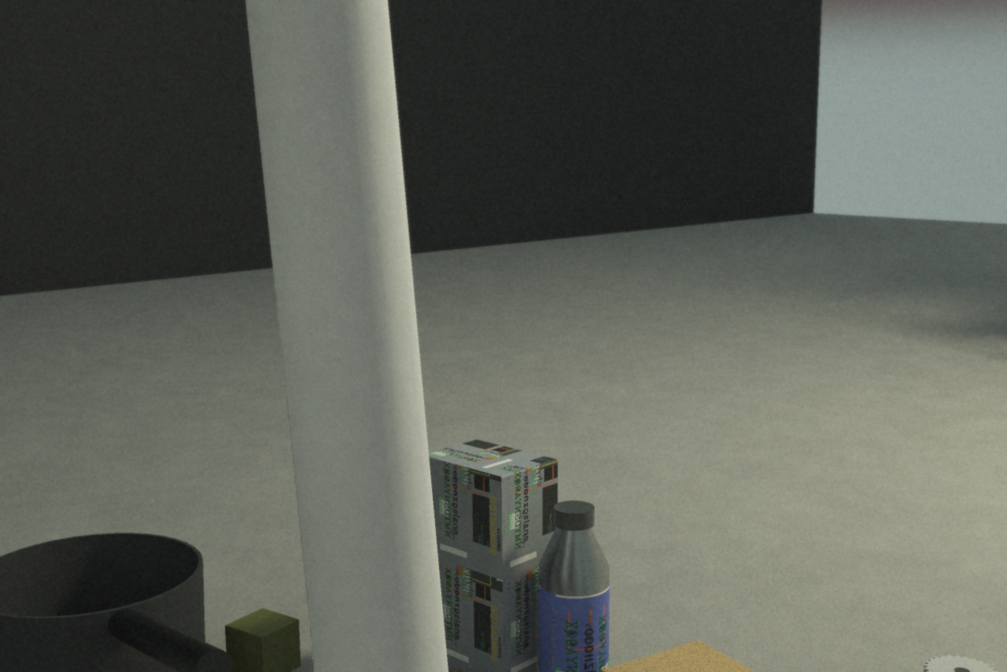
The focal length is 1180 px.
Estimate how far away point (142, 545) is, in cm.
96.1
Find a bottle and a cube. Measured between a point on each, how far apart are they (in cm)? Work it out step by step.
Bottle: pixel (573, 594), depth ≈ 84.8 cm
Cube: pixel (263, 642), depth ≈ 89.5 cm
Gap in the image plane ≈ 23.8 cm
Depth gap = 89.5 − 84.8 = 4.7 cm
Distance = √(gap in the image plane² + depth gap²) = √(23.8² + 4.7²) = 24.3 cm
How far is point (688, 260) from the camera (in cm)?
366.8
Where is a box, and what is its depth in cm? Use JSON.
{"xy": [492, 552], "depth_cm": 86.8}
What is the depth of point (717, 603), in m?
1.050
